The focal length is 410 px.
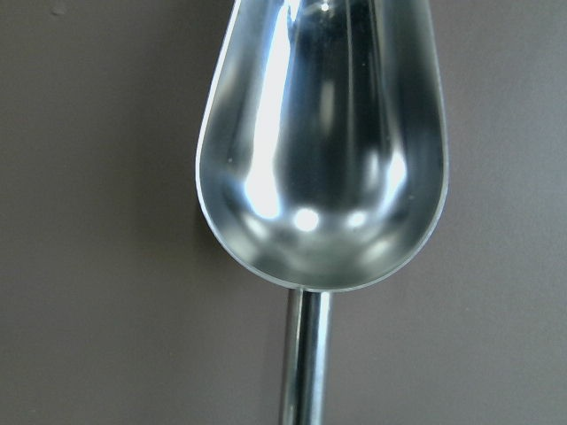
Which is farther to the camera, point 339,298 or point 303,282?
point 339,298

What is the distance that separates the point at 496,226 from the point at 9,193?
24.6 centimetres

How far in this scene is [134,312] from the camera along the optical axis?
21.5 centimetres

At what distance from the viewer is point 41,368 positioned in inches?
8.65

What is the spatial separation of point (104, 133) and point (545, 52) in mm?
216

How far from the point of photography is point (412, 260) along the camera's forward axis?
0.687 ft

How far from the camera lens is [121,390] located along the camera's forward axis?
22.1 centimetres

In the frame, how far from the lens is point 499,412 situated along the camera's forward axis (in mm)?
221

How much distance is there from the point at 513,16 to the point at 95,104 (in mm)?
204

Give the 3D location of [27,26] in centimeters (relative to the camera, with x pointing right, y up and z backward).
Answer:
(-12.3, 8.8, -19.4)

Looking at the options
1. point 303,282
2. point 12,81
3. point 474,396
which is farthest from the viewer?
point 474,396

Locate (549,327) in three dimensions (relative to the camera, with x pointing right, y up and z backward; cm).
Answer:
(13.9, -6.1, -21.4)

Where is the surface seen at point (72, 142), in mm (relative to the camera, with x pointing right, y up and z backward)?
(-105, 34, -202)

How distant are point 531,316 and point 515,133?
95 millimetres

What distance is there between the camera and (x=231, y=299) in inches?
8.39

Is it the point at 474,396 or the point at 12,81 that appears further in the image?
the point at 474,396

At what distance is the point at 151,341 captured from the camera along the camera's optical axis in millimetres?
217

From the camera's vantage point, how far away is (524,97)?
0.197m

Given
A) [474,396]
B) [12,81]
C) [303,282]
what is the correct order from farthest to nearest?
[474,396] > [12,81] > [303,282]

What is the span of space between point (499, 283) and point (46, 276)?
0.768ft

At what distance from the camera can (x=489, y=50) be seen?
194mm

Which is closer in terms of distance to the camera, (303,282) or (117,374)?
(303,282)

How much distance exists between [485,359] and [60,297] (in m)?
0.226
